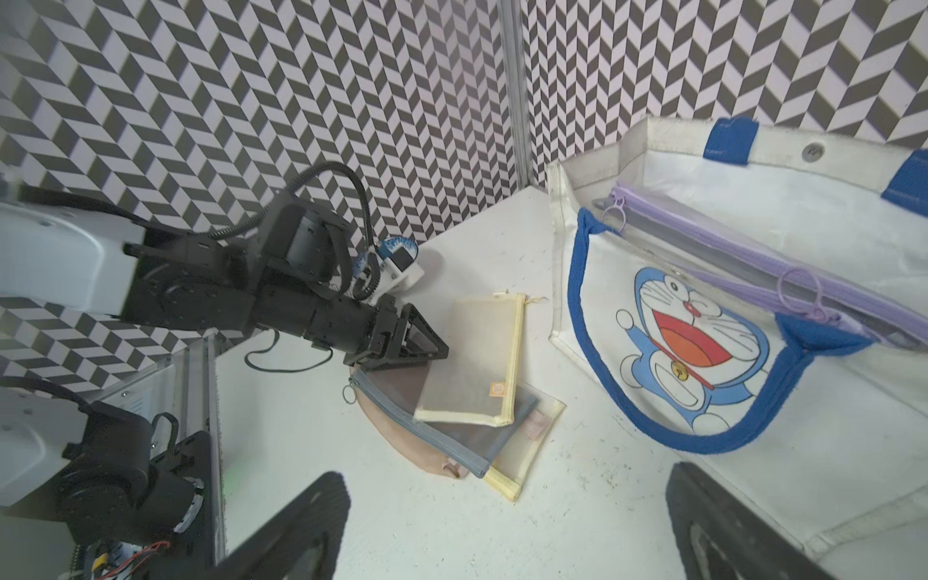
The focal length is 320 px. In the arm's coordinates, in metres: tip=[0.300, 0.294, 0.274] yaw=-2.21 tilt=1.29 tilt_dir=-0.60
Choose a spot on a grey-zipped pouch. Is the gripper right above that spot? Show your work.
Grey-zipped pouch: at (467, 441)
Going straight down, the gripper lands: below the image
Error right in the image: about -0.065 m
Error up in the image: about 0.141 m
Image right, in the arm's axes = (cos(yaw), sin(yaw)) = (cos(-2.21), sin(-2.21)) = (-0.597, -0.803)
Image up, in the arm's axes = (-sin(yaw), cos(yaw)) = (0.803, -0.597)
Move = error right * image right + error up * image up = -0.065 * (-0.597, -0.803) + 0.141 * (0.803, -0.597) = (0.152, -0.032) m
Goal = tip + move = (0.300, 0.294) + (0.152, -0.032) = (0.452, 0.262) m
Length of the move = sqrt(0.152^2 + (-0.032)^2) = 0.155 m
Lined up (within 0.02 m)? 0.155 >= 0.02, so no
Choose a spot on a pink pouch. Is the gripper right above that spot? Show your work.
Pink pouch: at (397, 441)
Going straight down, the gripper lands: below the image
Error right in the image: about -0.153 m
Error up in the image: about 0.147 m
Image right, in the arm's axes = (cos(yaw), sin(yaw)) = (cos(-2.21), sin(-2.21)) = (-0.597, -0.803)
Image up, in the arm's axes = (-sin(yaw), cos(yaw)) = (0.803, -0.597)
Move = error right * image right + error up * image up = -0.153 * (-0.597, -0.803) + 0.147 * (0.803, -0.597) = (0.209, 0.035) m
Goal = tip + move = (0.300, 0.294) + (0.209, 0.035) = (0.509, 0.329) m
Length of the move = sqrt(0.209^2 + 0.035^2) = 0.212 m
Lined up (within 0.02 m)? 0.212 >= 0.02, so no
